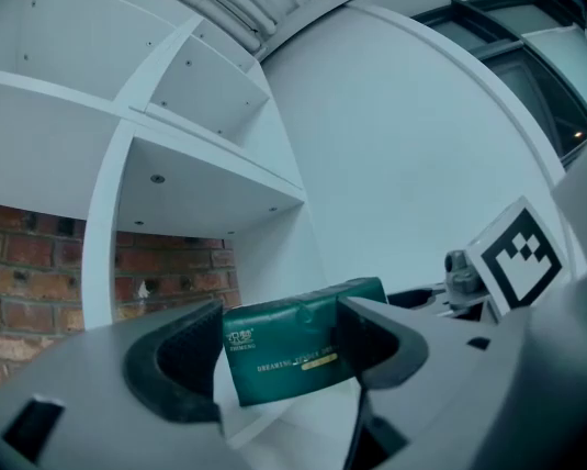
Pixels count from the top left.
Give the depth of the point at column 268, row 111 relative to the camera. Answer in a sentence. Answer: That's 356 millimetres.
Tell me the distance between the point at column 148, row 103 and the point at column 268, row 111. Tell me briefly. Answer: Roughly 341 millimetres.
Distance between the point at column 292, row 209 and the point at column 188, row 300 please
Tell me briefly. Answer: Around 318 millimetres, point to point.
Estimate depth: the point at column 191, row 275. Tell me briefly. Answer: Roughly 357 millimetres.
Which is nearer to us in this shot, the point at column 156, row 137 or the point at column 292, row 209? Answer in a sentence. Answer: The point at column 156, row 137 is closest.
Report the depth value at the point at column 188, row 300. Tell me briefly. Answer: Somewhere near 332 millimetres.
